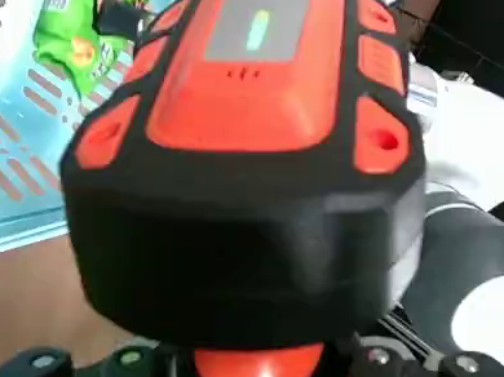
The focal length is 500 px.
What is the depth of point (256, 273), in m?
0.07
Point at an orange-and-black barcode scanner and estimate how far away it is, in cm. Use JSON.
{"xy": [244, 189], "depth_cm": 7.1}
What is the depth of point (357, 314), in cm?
7.8
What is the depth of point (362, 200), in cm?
7.0
